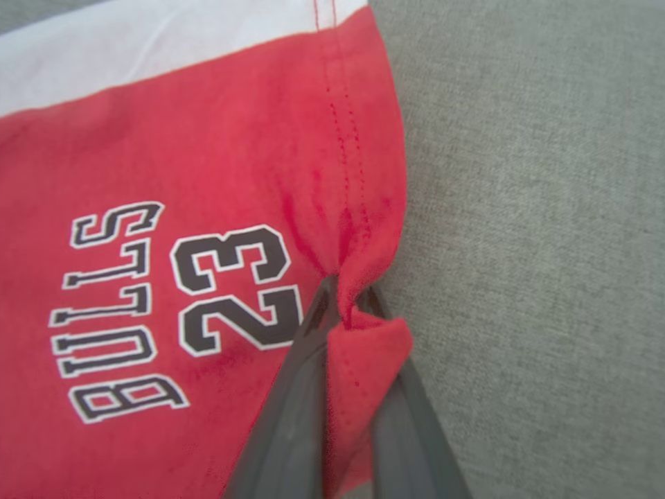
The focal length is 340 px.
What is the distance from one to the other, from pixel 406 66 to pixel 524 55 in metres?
0.039

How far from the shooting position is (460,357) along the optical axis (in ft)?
0.288

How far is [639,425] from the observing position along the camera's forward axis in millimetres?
77

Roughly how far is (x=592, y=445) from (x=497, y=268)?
52 millimetres

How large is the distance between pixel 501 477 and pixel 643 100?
12.1cm

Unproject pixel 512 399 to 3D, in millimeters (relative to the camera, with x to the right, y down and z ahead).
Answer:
(48, 40, 83)

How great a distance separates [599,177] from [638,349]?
50 mm

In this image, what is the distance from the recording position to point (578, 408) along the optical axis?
0.080 meters

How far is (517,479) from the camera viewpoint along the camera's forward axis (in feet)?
0.259

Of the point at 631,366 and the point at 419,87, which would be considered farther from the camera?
the point at 419,87

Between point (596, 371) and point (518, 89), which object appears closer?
point (596, 371)

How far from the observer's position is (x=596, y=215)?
0.092 m

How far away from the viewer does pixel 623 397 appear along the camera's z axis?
0.079 metres

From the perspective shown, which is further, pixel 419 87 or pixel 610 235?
pixel 419 87

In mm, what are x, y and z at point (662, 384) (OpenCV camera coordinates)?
(88, 36, 78)

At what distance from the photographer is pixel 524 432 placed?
0.081 m

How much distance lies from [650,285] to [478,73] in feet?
0.268

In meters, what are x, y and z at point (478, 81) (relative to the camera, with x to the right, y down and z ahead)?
(0.047, -0.054, 0.108)

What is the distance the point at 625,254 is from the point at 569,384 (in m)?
0.040

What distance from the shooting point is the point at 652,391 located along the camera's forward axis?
0.078 metres

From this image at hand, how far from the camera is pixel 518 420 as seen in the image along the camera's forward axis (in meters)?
0.082
